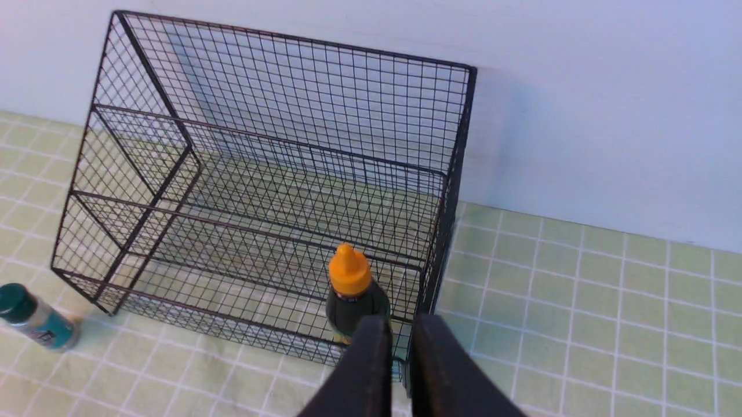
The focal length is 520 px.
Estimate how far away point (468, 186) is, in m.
0.671
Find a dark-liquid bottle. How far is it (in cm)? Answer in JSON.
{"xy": [356, 297], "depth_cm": 43.0}
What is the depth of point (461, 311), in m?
0.605
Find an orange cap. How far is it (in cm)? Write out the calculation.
Pixel: (349, 264)
Edges: (336, 291), (362, 254)
Size in the image = sqrt((362 - 336)**2 + (291 - 254)**2) = 45 px
Actual size ~ 3.7 cm
Depth = focal length * actual size / size in the image = 520 * 3.7 / 45 = 42.8 cm
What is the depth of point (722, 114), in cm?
48.5
